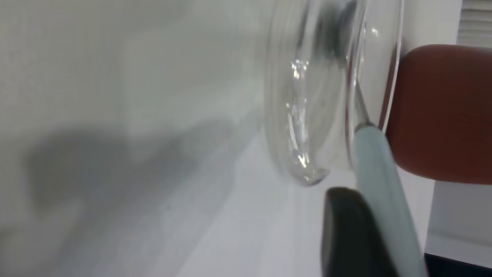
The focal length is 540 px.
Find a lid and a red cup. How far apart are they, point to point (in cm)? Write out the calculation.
Lid: pixel (298, 92), depth ≈ 19.4 cm
Red cup: pixel (451, 110), depth ≈ 33.5 cm
Difference across the image ≈ 11.1 cm
Depth difference = 33.5 − 19.4 = 14.1 cm
Total distance = √(difference across the image² + depth difference²) = √(11.1² + 14.1²) = 17.9 cm
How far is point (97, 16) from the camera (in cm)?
9.4
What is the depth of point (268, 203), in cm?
18.5
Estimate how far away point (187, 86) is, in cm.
12.5
